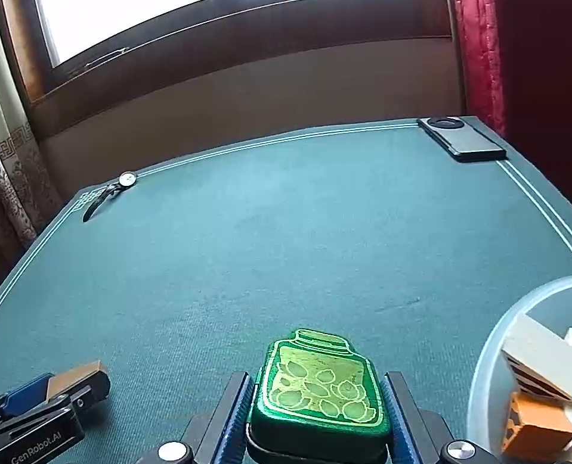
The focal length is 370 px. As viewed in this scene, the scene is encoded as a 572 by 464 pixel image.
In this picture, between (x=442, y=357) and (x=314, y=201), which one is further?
(x=314, y=201)

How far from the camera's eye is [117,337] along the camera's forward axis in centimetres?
29.1

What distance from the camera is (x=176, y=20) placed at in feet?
2.421

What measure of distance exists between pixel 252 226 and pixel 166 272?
0.324 feet

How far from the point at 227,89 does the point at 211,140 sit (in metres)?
0.122

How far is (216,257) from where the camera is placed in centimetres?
35.2

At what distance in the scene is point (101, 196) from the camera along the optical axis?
21.83 inches

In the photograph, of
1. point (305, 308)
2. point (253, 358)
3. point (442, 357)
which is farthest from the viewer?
point (305, 308)

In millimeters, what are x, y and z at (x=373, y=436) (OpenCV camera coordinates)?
(24, 57, 89)

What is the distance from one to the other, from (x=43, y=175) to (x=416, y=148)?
914mm

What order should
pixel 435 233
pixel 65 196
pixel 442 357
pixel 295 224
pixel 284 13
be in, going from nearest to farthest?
1. pixel 442 357
2. pixel 435 233
3. pixel 295 224
4. pixel 284 13
5. pixel 65 196

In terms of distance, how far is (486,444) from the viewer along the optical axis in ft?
0.418

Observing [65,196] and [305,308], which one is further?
[65,196]

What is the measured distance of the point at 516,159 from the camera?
406mm

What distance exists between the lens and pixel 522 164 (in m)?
0.394

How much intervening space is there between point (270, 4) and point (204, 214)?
1.621ft

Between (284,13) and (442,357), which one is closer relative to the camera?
(442,357)

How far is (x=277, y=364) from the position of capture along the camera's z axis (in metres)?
0.111

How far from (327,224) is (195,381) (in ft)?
0.636

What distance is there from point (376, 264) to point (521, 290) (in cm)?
12.0

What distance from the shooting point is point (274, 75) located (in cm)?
71.3

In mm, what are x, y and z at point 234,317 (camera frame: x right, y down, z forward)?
(-41, 66, 278)

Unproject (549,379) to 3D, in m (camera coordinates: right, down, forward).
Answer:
(0.139, 0.074, 0.146)
